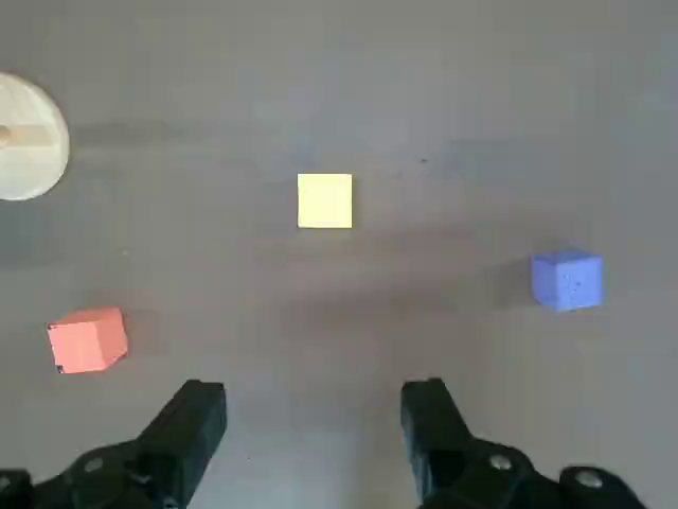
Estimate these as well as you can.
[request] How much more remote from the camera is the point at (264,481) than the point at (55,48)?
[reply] Roughly 12.2 centimetres.
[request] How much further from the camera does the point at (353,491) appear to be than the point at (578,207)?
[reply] Roughly 8.2 centimetres.
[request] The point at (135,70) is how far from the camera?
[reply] Roughly 48.6 centimetres.
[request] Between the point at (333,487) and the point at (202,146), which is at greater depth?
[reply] The point at (333,487).
